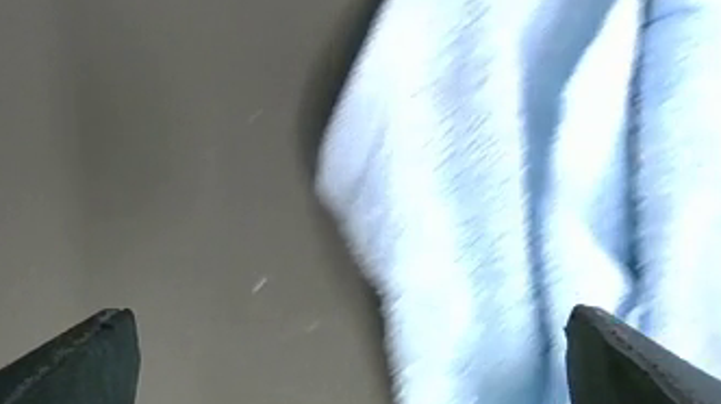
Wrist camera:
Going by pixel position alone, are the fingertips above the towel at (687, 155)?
No.
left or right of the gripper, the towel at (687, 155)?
In this image, the towel sits on the gripper's right.
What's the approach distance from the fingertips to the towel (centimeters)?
For the fingertips to be even with the towel, the arm must advance 10.0 centimeters.
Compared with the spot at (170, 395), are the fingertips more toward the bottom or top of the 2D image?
The fingertips are closer to the top edge than the spot at (170, 395).
